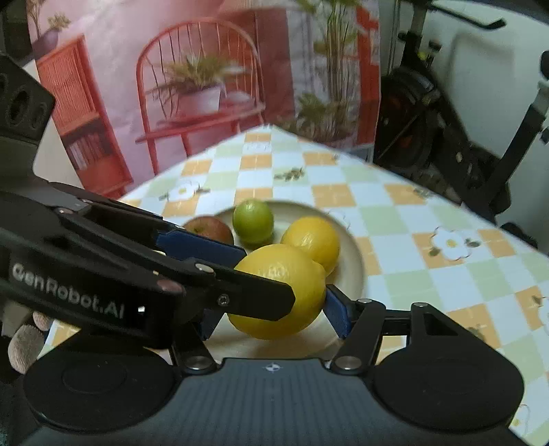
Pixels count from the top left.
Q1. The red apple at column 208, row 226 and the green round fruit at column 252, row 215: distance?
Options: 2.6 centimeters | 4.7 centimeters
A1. 4.7 centimeters

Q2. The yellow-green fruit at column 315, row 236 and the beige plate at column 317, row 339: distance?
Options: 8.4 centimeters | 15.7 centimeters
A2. 8.4 centimeters

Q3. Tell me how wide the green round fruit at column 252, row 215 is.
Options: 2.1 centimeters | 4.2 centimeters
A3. 4.2 centimeters

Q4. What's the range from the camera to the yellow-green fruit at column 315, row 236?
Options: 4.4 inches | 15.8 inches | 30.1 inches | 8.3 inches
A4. 8.3 inches

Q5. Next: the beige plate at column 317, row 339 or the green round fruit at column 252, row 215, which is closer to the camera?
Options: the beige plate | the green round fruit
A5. the beige plate

